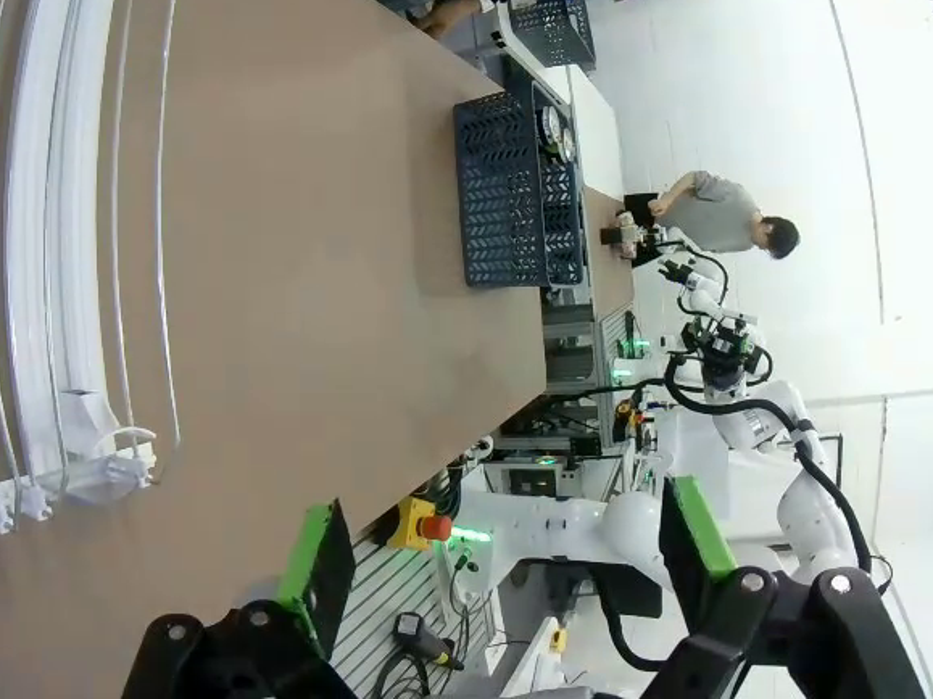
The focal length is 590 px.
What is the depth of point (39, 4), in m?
0.249
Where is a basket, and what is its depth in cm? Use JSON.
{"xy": [518, 200], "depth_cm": 80.1}
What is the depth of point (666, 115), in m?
3.925
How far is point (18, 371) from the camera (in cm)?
25.3
